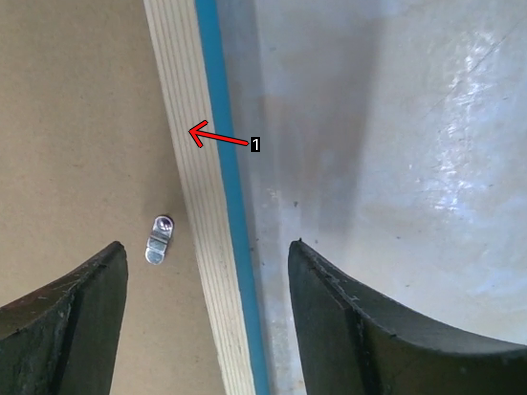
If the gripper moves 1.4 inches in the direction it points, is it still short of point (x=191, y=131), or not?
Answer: No
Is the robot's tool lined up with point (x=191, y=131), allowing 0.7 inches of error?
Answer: No
